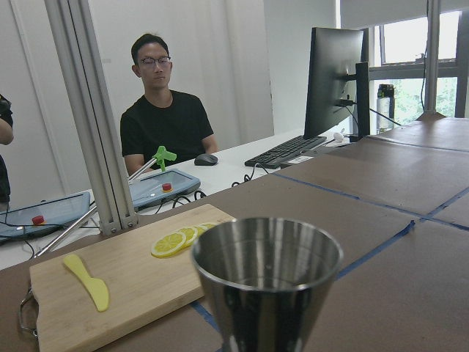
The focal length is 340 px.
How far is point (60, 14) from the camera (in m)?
0.528
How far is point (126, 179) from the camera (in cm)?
64.1
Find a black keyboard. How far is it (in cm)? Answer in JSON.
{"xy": [271, 159], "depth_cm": 130.4}
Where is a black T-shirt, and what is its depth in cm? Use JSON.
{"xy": [178, 126], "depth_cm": 176.5}
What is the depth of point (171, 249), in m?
0.524
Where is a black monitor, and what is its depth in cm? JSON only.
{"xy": [338, 82], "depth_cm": 113.8}
